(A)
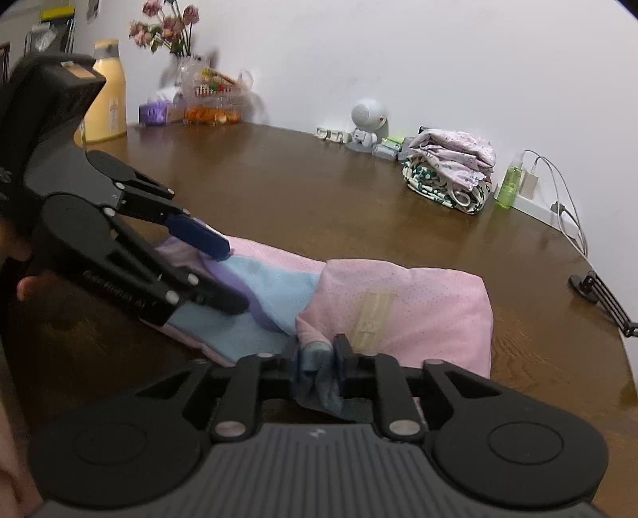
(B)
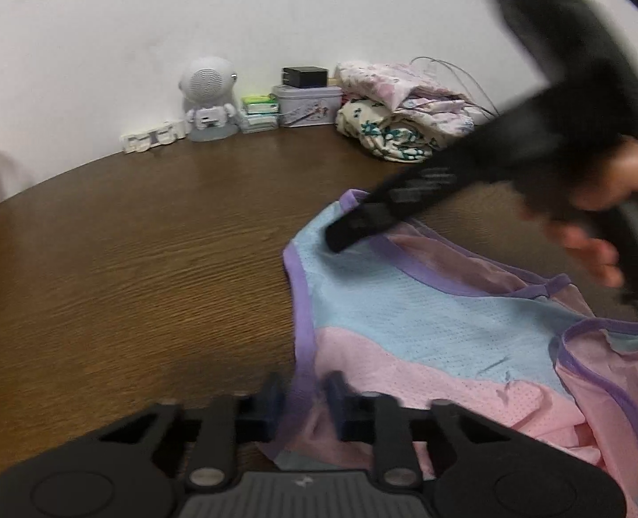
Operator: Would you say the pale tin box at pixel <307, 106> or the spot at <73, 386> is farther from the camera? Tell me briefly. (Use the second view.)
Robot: The pale tin box at pixel <307, 106>, by depth.
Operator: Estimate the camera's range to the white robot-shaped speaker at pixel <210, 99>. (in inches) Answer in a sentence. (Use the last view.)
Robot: Its depth is about 17.2 inches.
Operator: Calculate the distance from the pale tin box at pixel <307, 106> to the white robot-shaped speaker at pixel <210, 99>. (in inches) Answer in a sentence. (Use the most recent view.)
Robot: It's about 5.9 inches.
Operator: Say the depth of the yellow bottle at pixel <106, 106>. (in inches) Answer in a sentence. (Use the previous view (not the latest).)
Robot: Its depth is about 23.0 inches.
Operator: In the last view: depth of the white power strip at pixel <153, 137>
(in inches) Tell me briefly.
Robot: 17.7 inches or so.
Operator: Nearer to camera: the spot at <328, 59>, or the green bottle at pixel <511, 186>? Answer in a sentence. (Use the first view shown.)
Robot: That would be the green bottle at pixel <511, 186>.
